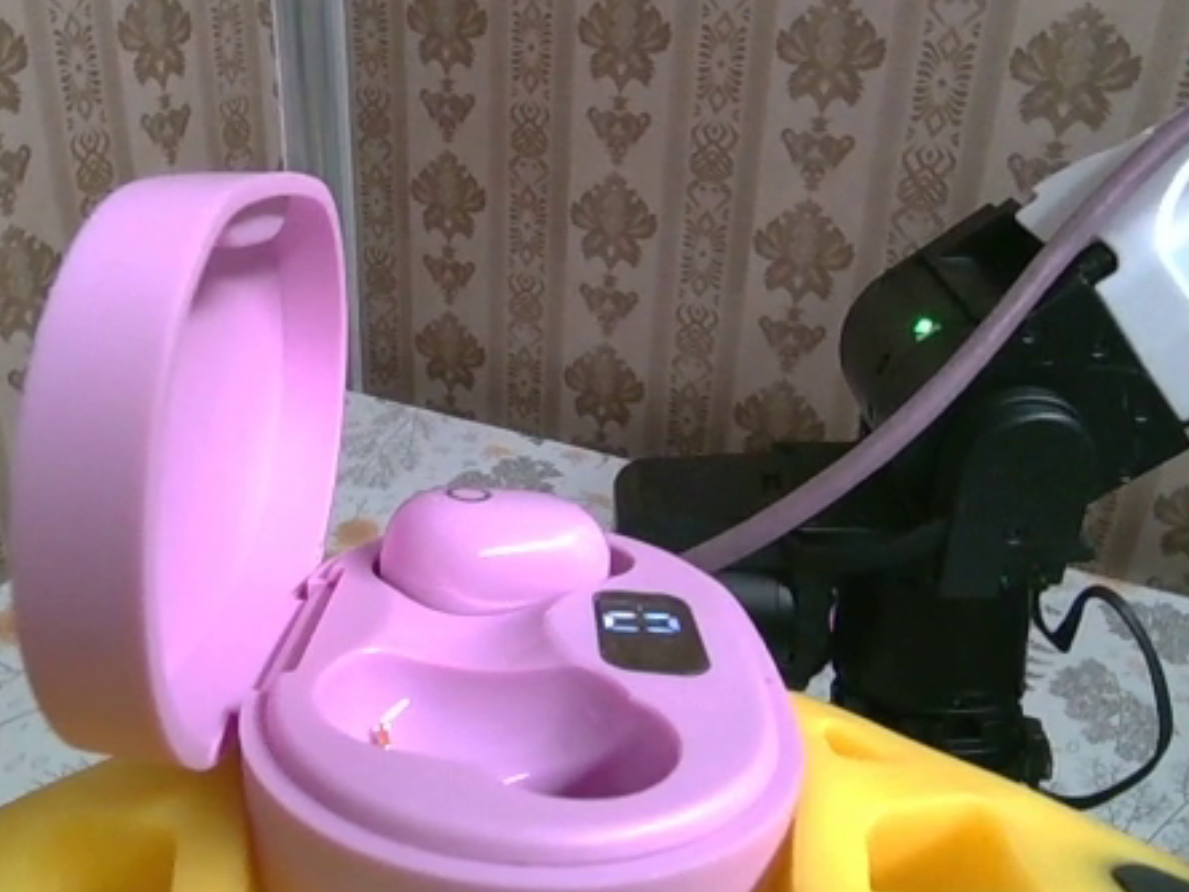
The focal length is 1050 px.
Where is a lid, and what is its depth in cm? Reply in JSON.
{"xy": [199, 582], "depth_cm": 8.6}
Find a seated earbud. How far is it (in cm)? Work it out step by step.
Position in the image: (472, 550)
Edges: (381, 550), (609, 550)
Apparent span = 609 - 381 = 228 px
Physical span ≈ 2.1 cm
Depth = focal length · physical span / apparent span = 1050 · 2.1 / 228 = 9.7 cm
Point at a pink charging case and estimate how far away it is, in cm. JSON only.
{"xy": [515, 729], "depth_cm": 7.8}
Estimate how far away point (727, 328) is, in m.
0.770
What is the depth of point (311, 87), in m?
0.834
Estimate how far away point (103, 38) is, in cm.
67.0
